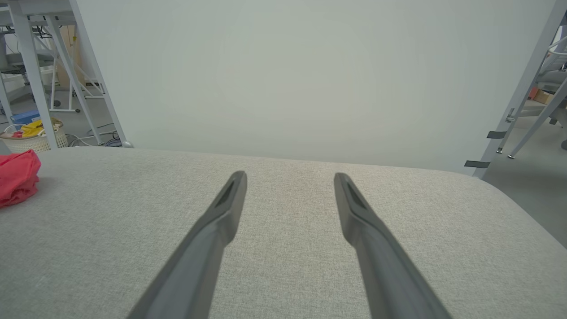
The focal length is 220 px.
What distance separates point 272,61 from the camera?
0.57 metres

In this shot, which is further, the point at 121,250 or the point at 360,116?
the point at 360,116

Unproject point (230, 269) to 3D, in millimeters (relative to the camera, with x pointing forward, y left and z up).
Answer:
(240, 58, -121)

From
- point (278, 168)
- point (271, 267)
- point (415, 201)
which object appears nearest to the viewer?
point (271, 267)

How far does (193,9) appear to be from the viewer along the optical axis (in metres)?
0.54

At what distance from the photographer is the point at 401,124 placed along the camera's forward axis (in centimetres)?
59.6

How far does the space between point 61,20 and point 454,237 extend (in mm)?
1680

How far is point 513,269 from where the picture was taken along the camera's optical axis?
0.811 ft

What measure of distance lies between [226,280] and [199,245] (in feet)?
0.64

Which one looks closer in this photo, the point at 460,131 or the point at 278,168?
the point at 278,168

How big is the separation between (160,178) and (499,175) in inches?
63.85

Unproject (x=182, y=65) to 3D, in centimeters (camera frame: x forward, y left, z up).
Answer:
(61.8, 28.8, 26.8)

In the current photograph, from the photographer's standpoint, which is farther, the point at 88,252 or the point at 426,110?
the point at 426,110

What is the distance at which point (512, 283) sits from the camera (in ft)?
0.76

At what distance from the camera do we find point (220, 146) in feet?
2.41

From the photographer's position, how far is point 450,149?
60.6cm

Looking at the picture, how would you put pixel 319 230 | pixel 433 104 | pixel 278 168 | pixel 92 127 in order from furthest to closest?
pixel 92 127
pixel 433 104
pixel 278 168
pixel 319 230

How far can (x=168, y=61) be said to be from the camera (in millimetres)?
618

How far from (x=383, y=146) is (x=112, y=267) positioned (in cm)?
64.4

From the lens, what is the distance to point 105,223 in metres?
0.29

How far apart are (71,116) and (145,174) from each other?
2.17m

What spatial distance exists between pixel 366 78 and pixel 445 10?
20.6 centimetres

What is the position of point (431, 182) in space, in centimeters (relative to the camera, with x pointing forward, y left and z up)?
(40.4, -27.6, -4.3)
